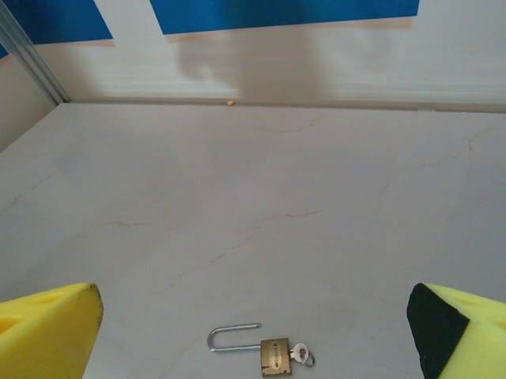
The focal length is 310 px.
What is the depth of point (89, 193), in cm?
50.4
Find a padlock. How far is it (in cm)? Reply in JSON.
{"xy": [274, 356], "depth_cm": 27.3}
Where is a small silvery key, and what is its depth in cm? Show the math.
Position in the image: (300, 356)
Edge pixels: (294, 346), (311, 364)
Size in pixels = sqrt((311 - 294)^2 + (364 - 346)^2) = 25 px
Actual size: about 2.1 cm
Distance from the camera = focal length * actual size / size in pixels = 310 * 2.1 / 25 = 26.0 cm
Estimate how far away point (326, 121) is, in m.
0.499
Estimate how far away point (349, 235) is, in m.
0.352
